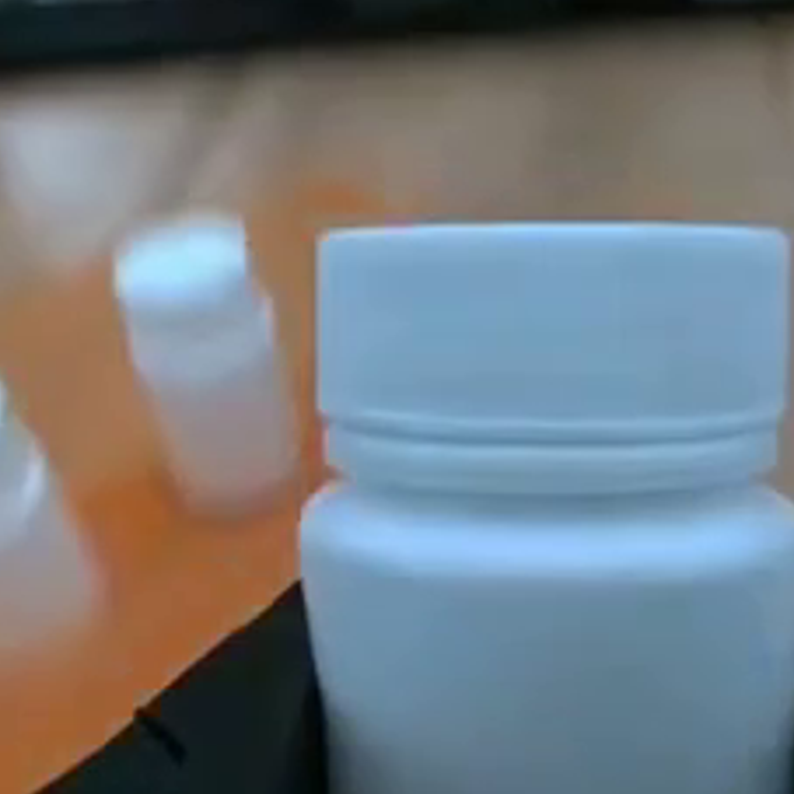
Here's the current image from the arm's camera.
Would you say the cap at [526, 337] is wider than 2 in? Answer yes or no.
No.

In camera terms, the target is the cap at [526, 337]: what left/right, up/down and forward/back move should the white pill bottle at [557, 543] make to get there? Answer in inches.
0.1 left, 0.5 up, 0.0 forward

